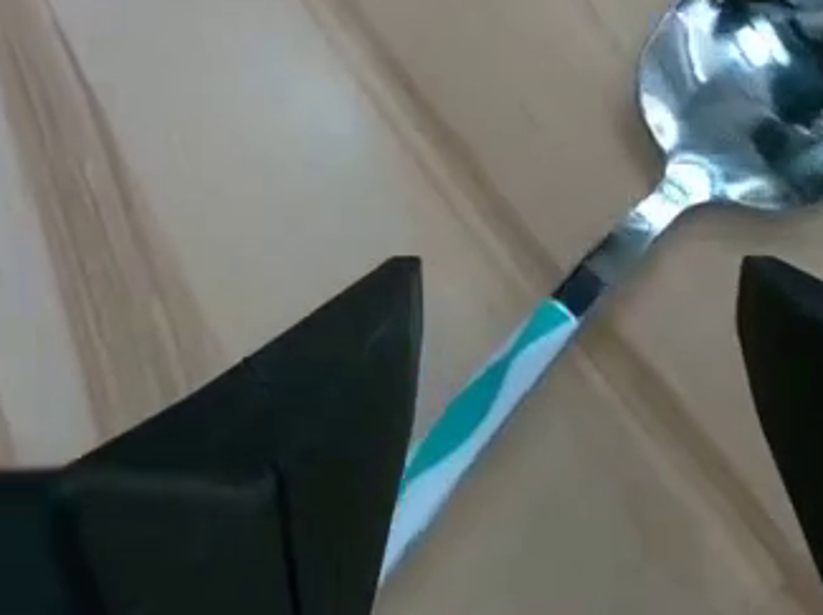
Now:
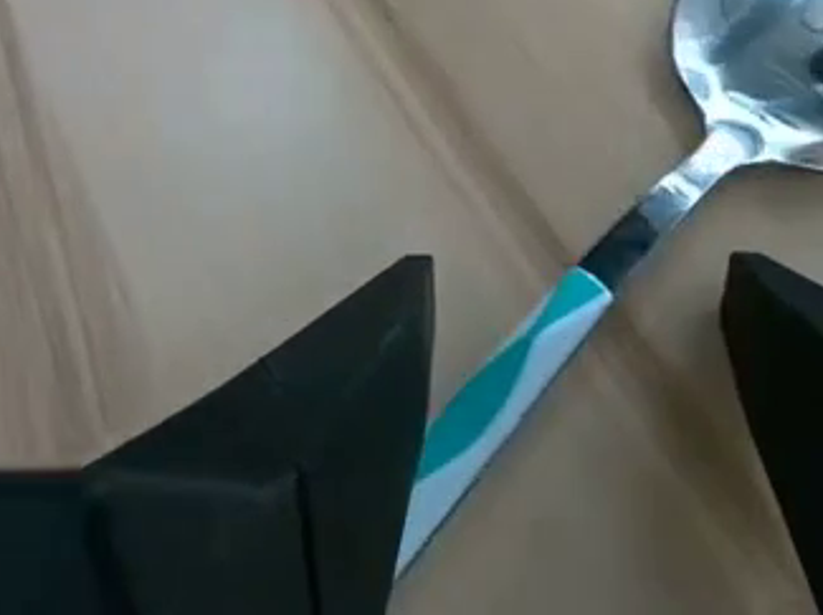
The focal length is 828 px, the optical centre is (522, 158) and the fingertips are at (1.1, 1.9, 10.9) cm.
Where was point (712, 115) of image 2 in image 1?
[672, 157]
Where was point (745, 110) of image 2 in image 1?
[698, 157]
